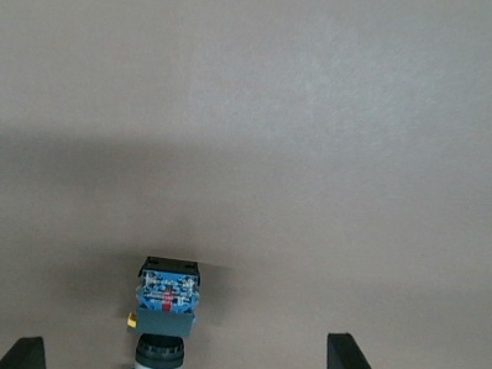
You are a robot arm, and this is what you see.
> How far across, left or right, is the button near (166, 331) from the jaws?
Left by 0.018 m.
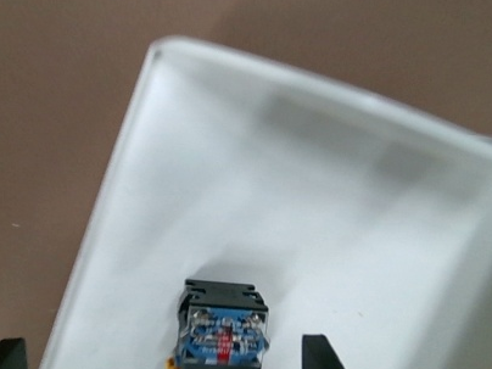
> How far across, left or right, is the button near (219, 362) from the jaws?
Right by 0.022 m.
